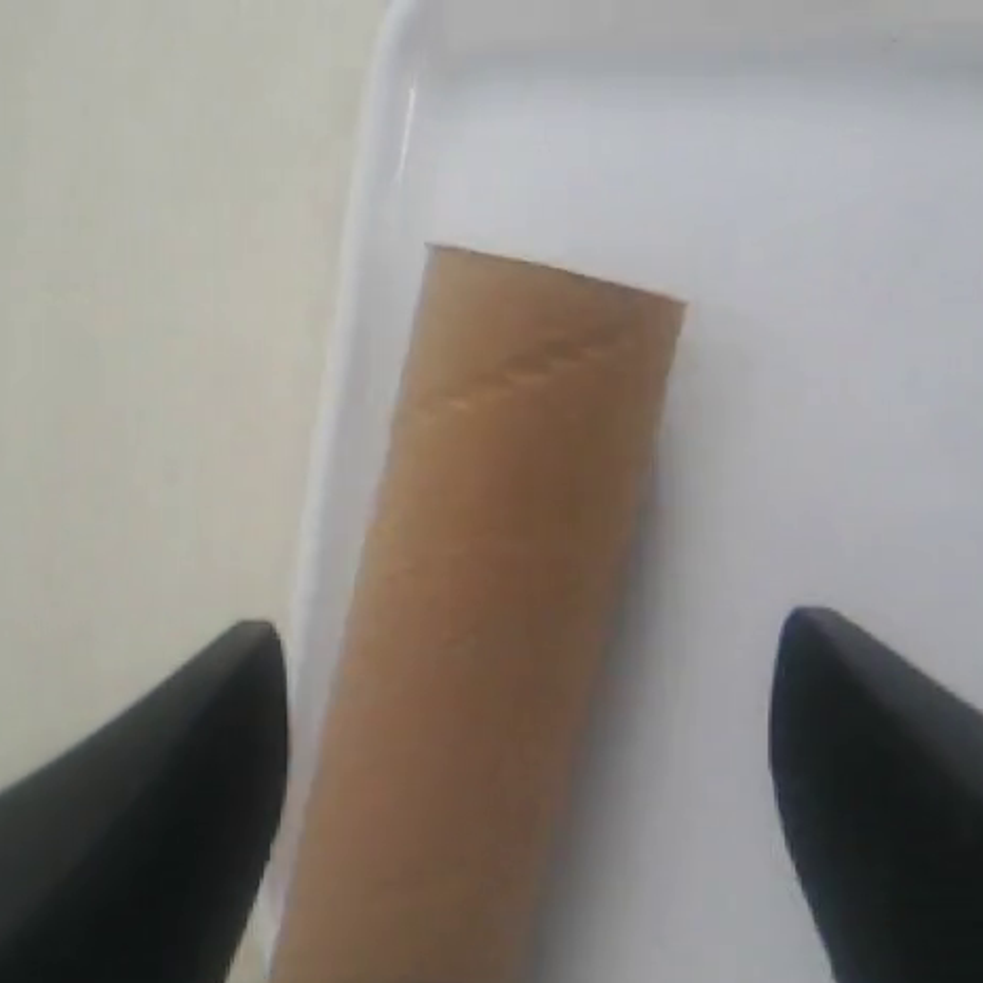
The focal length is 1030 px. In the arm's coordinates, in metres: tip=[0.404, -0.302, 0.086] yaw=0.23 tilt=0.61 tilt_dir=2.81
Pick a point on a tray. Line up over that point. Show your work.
Tray: at (874, 319)
Spot straight below the gripper: (794, 598)
Offset right in the image ≈ 0.014 m
Offset up in the image ≈ 0.054 m
Image right, in the arm's axes = (cos(yaw), sin(yaw)) = (cos(0.23), sin(0.23)) = (0.974, 0.228)
Image up, in the arm's axes = (-sin(yaw), cos(yaw)) = (-0.228, 0.974)
Move = offset right * image right + offset up * image up = 0.014 * (0.974, 0.228) + 0.054 * (-0.228, 0.974) = (0.001, 0.056) m
Target = tip + move = (0.404, -0.302) + (0.001, 0.056) = (0.405, -0.246) m
Distance to move = sqrt(0.001^2 + 0.056^2) = 0.056 m
Lined up before moving (within 0.02 m)? 0.056 >= 0.02, so no
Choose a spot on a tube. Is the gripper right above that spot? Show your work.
Tube: at (490, 631)
Spot straight below the gripper: (794, 598)
Offset right in the image ≈ -0.028 m
Offset up in the image ≈ 0.002 m
Image right, in the arm's axes = (cos(yaw), sin(yaw)) = (cos(0.23), sin(0.23)) = (0.974, 0.228)
Image up, in the arm's axes = (-sin(yaw), cos(yaw)) = (-0.228, 0.974)
Move = offset right * image right + offset up * image up = -0.028 * (0.974, 0.228) + 0.002 * (-0.228, 0.974) = (-0.028, -0.004) m
Target = tip + move = (0.404, -0.302) + (-0.028, -0.004) = (0.376, -0.306) m
Distance to move = sqrt((-0.028)^2 + (-0.004)^2) = 0.028 m
Lined up (within 0.02 m)? 0.028 >= 0.02, so no
